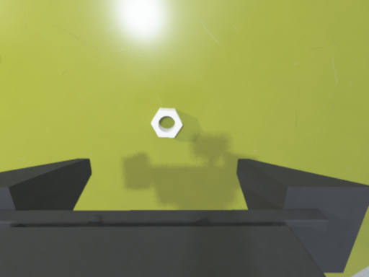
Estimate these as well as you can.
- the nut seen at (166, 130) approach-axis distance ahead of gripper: 12.0 cm
